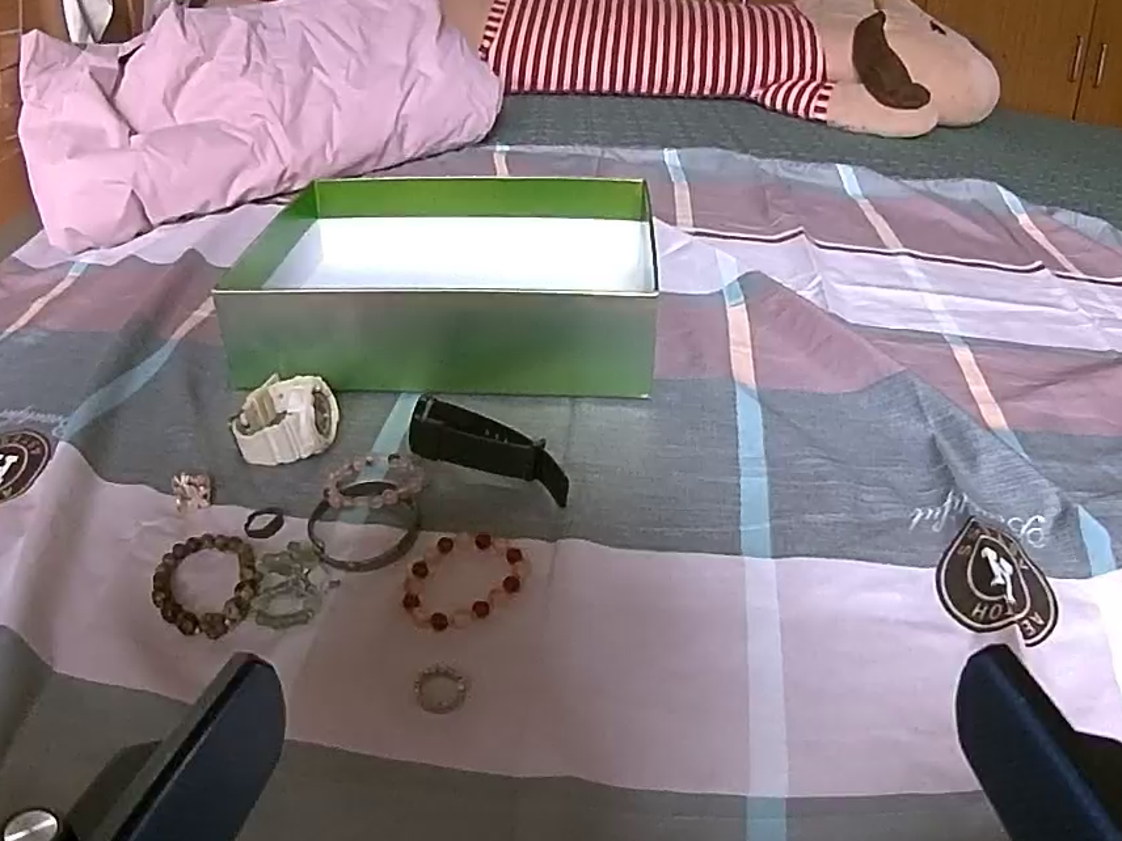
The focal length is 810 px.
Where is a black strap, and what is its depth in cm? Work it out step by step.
Position in the image: (456, 434)
Endpoints: (412, 421), (565, 476)
Size in pixels = √((565 − 412)² + (476 − 421)²) = 163 px
Physical size ≈ 8.9 cm
Distance = focal length × physical size ÷ size in pixels = 810 × 8.9 ÷ 163 = 44.2 cm
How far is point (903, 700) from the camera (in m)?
0.317
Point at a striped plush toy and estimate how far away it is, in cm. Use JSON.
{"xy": [843, 55], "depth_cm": 107.0}
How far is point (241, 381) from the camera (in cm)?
47.4
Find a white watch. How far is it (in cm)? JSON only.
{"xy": [282, 422], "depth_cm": 41.0}
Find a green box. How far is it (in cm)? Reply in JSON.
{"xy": [450, 257], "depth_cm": 62.7}
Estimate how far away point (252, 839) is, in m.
0.248
